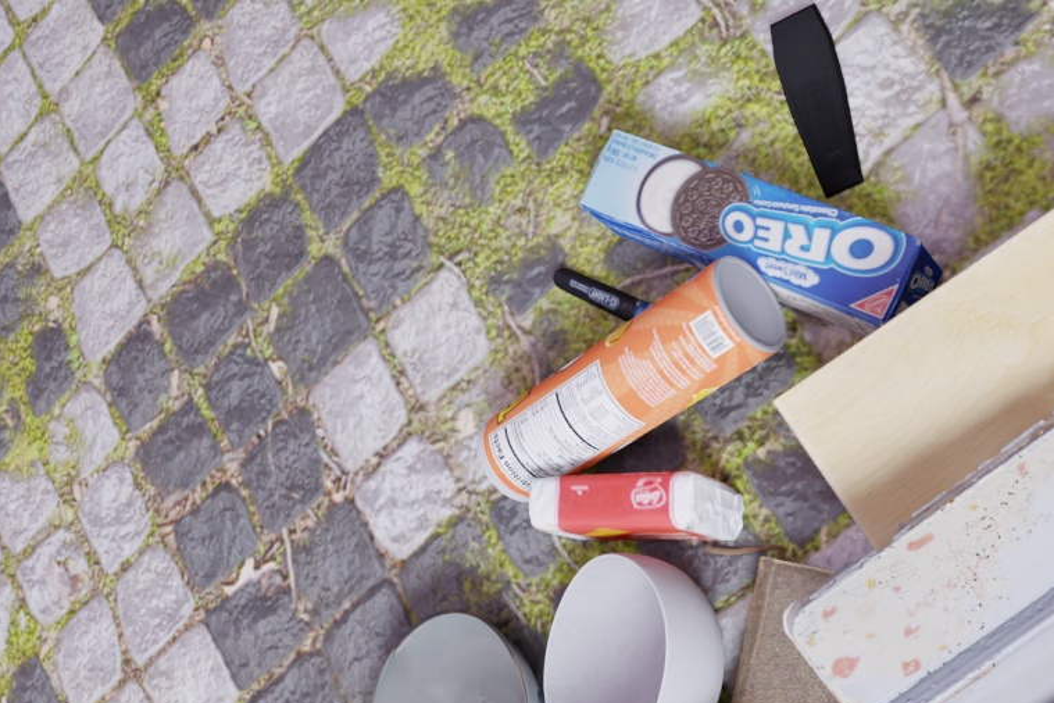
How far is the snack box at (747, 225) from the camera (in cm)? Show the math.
Edge pixels: (593, 170), (930, 292)
Actual size across the view ≈ 22.1 cm
Apparent size = √((930 - 593)² + (292 - 170)²) = 358 px
Focal length ≈ 1270 px
Distance = focal length · actual size / apparent size = 1270 · 22.1 / 358 = 78.4 cm
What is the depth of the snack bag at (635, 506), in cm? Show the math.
Edge pixels: (527, 503), (744, 507)
Actual size across the view ≈ 13.5 cm
Apparent size = √((744 - 527)² + (507 - 503)²) = 217 px
Distance = focal length · actual size / apparent size = 1270 · 13.5 / 217 = 79.0 cm
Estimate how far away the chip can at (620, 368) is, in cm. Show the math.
Edge pixels: (493, 475), (771, 290)
Actual size across the view ≈ 20.6 cm
Apparent size = √((771 - 493)² + (475 - 290)²) = 334 px
Distance = focal length · actual size / apparent size = 1270 · 20.6 / 334 = 78.3 cm
